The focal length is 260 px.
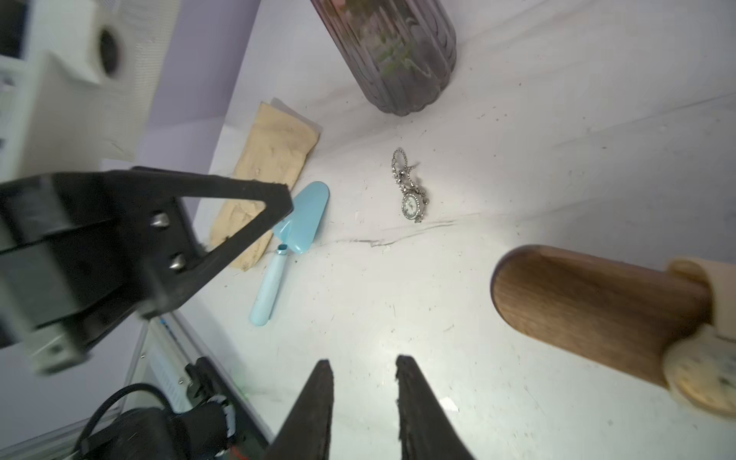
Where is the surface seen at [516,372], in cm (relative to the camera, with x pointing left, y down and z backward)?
(-12.7, 11.5, -21.4)

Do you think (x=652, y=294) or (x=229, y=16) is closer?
(x=652, y=294)

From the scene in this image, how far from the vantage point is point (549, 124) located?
0.22 m

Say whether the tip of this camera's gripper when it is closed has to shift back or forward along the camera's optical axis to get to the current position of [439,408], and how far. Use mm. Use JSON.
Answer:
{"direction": "back", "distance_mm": 25}

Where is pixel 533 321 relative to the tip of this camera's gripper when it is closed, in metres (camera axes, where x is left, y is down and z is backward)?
(-0.097, 0.001, -0.052)

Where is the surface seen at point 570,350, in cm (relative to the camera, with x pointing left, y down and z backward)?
(-11.3, 6.4, -14.0)

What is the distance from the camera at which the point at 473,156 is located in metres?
0.25

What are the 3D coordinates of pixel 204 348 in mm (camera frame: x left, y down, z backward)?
(264, 193, -430)

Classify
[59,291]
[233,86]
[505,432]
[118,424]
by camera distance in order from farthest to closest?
[233,86]
[118,424]
[505,432]
[59,291]

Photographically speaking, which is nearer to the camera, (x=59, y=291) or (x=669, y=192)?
(x=59, y=291)

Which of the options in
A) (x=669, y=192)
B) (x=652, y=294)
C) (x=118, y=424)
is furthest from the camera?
(x=118, y=424)

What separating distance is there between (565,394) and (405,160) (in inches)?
9.23

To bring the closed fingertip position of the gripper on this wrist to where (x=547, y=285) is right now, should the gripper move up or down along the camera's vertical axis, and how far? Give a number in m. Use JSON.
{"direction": "up", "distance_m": 0.019}

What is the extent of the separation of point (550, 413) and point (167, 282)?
0.900ft

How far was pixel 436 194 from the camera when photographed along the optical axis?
0.27 m

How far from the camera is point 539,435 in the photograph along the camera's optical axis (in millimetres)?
202

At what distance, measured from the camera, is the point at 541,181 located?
8.75 inches

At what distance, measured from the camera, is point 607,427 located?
0.605 ft

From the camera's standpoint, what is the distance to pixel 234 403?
1.216 ft

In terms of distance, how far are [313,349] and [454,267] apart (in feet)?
0.64

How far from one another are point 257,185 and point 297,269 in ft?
0.73

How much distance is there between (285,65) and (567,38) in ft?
1.21

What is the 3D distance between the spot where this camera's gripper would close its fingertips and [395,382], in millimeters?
198

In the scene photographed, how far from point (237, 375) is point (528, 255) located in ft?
1.35

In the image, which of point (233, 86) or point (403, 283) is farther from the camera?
point (233, 86)

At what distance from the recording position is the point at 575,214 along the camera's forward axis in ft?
0.68

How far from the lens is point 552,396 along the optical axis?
20.1cm
